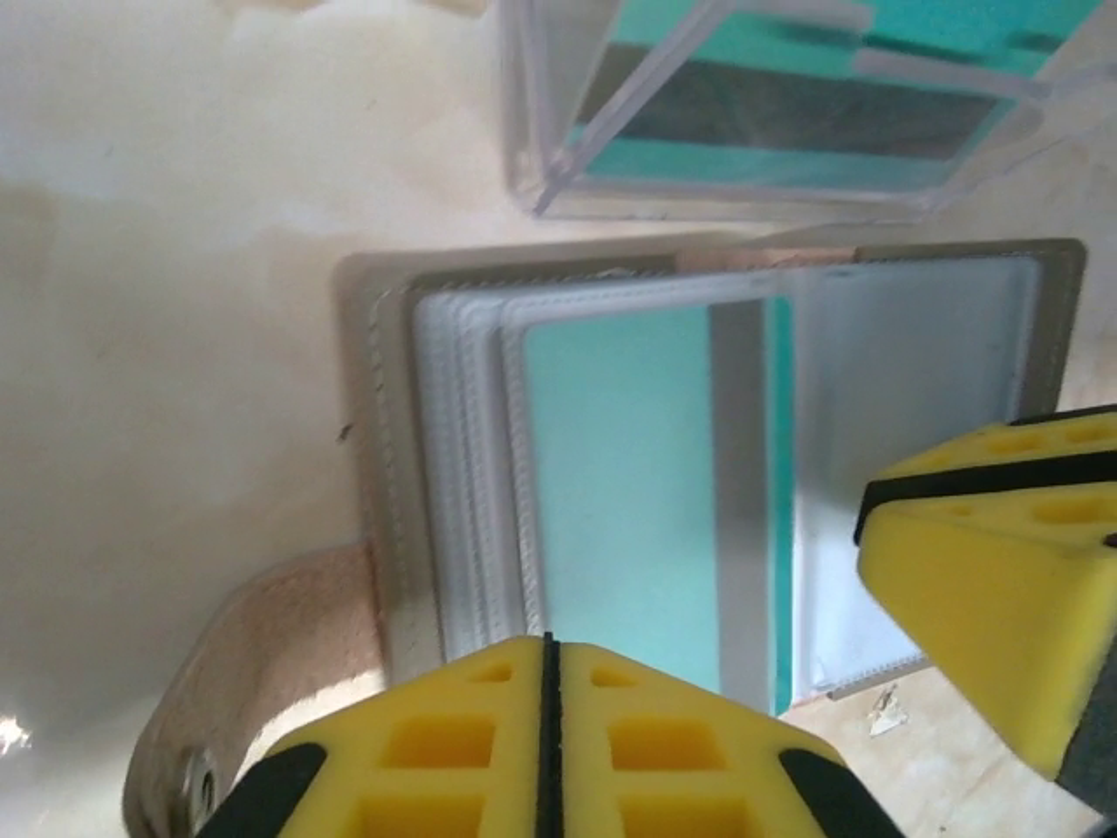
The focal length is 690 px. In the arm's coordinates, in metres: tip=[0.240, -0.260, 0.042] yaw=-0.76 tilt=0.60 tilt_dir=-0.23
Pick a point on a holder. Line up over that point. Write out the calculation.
Holder: at (768, 123)
Going straight down, the gripper lands at: (488, 619)
Error right in the picture ~ 0.047 m
Error up in the picture ~ 0.080 m
Picture right, in the arm's axes = (cos(yaw), sin(yaw)) = (cos(-0.76), sin(-0.76)) = (0.725, -0.689)
Picture up, in the arm's axes = (-sin(yaw), cos(yaw)) = (0.689, 0.725)
Move = error right * picture right + error up * picture up = 0.047 * (0.725, -0.689) + 0.080 * (0.689, 0.725) = (0.089, 0.026) m
New position = tip + move = (0.240, -0.260) + (0.089, 0.026) = (0.329, -0.234) m
Distance to move = sqrt(0.089**2 + 0.026**2) = 0.093 m
Lined up already (within 0.02 m)? 0.093 >= 0.02, so no
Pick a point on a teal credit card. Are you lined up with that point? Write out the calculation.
Teal credit card: at (620, 489)
Going straight down, the gripper lands at: (488, 619)
Error right in the picture ~ 0.022 m
Error up in the picture ~ 0.021 m
Picture right, in the arm's axes = (cos(yaw), sin(yaw)) = (cos(-0.76), sin(-0.76)) = (0.725, -0.689)
Picture up, in the arm's axes = (-sin(yaw), cos(yaw)) = (0.689, 0.725)
Move = error right * picture right + error up * picture up = 0.022 * (0.725, -0.689) + 0.021 * (0.689, 0.725) = (0.030, 0.000) m
New position = tip + move = (0.240, -0.260) + (0.030, 0.000) = (0.270, -0.260) m
Distance to move = sqrt(0.030**2 + 0.000**2) = 0.030 m
Lined up (within 0.02 m)? 0.030 >= 0.02, so no
